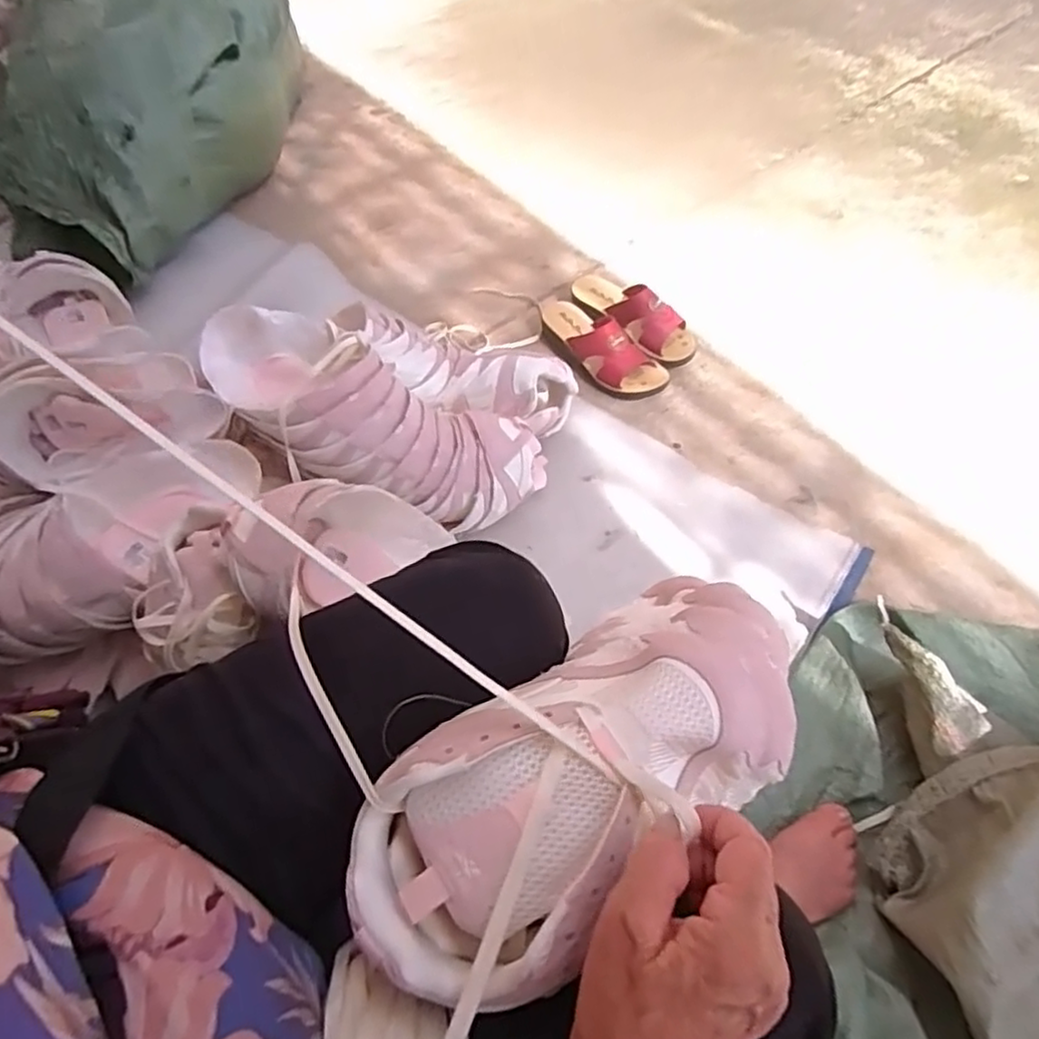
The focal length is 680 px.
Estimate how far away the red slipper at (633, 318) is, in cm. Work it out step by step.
Opposite edges: (578, 277), (693, 357)
Real size across the line of sight ≈ 22.2 cm
Size in pixels = √((693 - 578)² + (357 - 277)²) = 140 px
Distance = focal length · real size / size in pixels = 680 · 22.2 / 140 = 107.8 cm
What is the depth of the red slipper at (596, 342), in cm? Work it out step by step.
Opposite edges: (546, 299), (649, 395)
Real size across the line of sight ≈ 21.4 cm
Size in pixels = √((649 - 546)² + (395 - 299)²) = 141 px
Distance = focal length · real size / size in pixels = 680 · 21.4 / 141 = 103.2 cm
